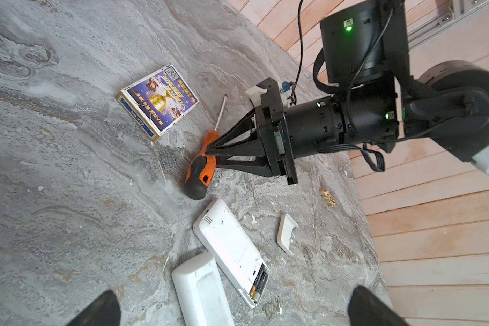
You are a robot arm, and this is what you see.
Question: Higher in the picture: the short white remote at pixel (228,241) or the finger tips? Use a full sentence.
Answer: In the picture, the short white remote at pixel (228,241) appears higher than the finger tips.

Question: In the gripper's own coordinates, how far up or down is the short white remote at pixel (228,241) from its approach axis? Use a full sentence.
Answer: In the gripper's own frame, the vertical correction needed to align with the short white remote at pixel (228,241) is 11.3 centimeters down.

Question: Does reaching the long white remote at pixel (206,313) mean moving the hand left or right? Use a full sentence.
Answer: The lateral correction needed for the long white remote at pixel (206,313) is to the left.

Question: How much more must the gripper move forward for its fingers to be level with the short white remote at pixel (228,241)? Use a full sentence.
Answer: Along the gripper's pointing direction, the short white remote at pixel (228,241) lies ahead of the fingertips by 15.4 centimeters.

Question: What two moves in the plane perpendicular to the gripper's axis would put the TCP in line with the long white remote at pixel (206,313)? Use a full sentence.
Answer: To line the gripper up with the long white remote at pixel (206,313) in its own frame, it should move 2.4 centimeters left and 13.4 centimeters down.

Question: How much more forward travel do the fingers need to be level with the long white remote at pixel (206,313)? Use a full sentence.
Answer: The fingertips would come level with the long white remote at pixel (206,313) after a forward move of 8.4 centimeters.

